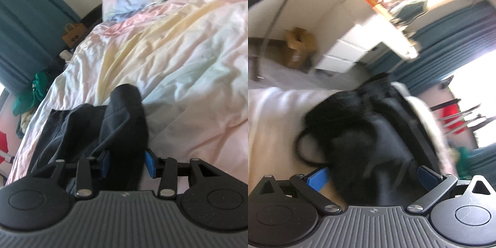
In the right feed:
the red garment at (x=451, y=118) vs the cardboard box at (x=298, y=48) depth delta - 58.2 cm
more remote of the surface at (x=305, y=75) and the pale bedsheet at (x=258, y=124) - the surface at (x=305, y=75)
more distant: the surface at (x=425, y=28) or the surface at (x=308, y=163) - the surface at (x=425, y=28)
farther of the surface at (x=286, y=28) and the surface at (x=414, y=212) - the surface at (x=286, y=28)
